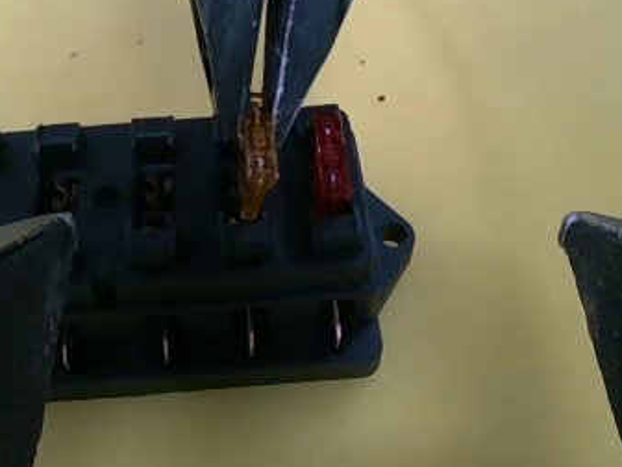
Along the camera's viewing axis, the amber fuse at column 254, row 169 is 11 centimeters out.
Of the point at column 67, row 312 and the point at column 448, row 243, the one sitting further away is the point at column 448, row 243.
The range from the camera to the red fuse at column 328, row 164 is 12 centimeters.
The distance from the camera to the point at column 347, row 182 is 12 centimeters.
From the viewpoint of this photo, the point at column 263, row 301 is 12 centimeters away.
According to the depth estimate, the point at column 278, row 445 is 13 centimeters from the camera.
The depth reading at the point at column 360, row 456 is 13 centimeters.
